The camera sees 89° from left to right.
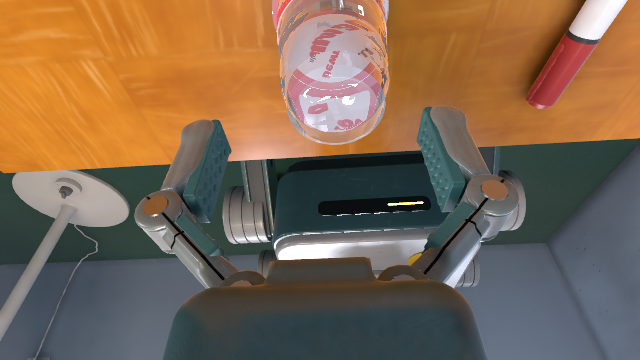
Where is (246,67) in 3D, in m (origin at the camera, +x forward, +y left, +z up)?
(0.214, 0.048, 0.074)

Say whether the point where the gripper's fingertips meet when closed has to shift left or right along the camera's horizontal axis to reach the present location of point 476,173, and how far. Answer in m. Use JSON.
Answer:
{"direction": "right", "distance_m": 0.043}

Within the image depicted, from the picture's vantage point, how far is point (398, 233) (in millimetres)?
377

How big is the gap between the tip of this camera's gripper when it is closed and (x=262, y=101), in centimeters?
12.9

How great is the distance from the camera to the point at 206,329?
0.184 feet

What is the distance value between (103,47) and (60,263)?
1.650m

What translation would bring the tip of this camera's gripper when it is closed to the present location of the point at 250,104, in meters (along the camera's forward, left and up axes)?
(0.118, 0.051, 0.036)

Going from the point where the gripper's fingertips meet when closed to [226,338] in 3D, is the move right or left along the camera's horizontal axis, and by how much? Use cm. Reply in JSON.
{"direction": "left", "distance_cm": 1.6}

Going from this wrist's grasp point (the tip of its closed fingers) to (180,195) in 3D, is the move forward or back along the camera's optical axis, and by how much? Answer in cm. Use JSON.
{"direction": "back", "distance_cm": 2.2}

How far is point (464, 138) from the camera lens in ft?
0.327

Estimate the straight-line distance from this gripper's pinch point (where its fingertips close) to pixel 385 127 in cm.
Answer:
14.7

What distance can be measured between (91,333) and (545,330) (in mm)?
1649

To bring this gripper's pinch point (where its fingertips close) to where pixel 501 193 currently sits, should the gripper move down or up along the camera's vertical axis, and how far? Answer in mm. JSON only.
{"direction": "down", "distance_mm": 23}

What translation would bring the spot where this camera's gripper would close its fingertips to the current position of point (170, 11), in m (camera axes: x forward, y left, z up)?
(0.068, 0.086, 0.078)

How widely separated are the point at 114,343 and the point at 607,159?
1.747 m

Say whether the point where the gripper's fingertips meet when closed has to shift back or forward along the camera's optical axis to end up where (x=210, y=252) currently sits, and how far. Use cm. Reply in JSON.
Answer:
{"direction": "back", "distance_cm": 3.7}

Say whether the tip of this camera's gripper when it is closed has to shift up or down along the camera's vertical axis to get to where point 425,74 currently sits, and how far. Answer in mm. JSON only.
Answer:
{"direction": "up", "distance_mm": 52}

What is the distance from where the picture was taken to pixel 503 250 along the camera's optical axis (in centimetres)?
132.1

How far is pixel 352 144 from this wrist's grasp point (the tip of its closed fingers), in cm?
15.3

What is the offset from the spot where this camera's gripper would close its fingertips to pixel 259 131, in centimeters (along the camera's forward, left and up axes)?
(13.8, 4.8, 1.9)
